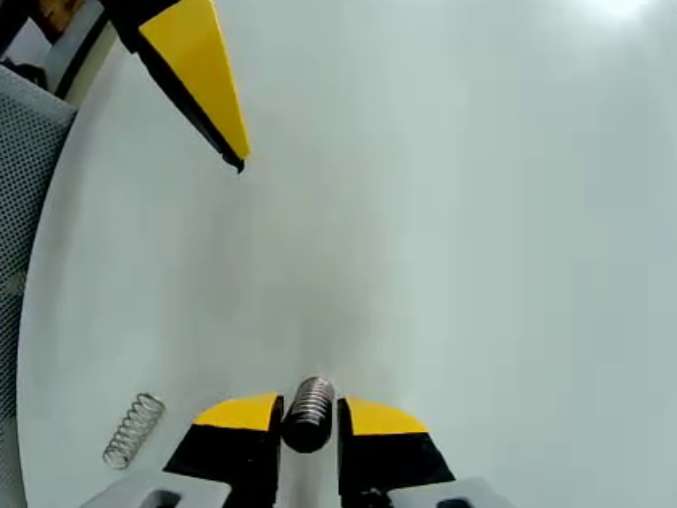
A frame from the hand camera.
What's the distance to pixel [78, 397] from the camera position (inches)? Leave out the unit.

5.7

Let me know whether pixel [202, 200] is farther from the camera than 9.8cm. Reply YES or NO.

YES

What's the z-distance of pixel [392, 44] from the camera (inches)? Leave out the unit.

7.2

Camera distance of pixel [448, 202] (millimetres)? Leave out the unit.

167

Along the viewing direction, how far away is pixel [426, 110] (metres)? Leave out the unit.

0.176

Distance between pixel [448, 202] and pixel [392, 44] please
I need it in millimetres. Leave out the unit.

108

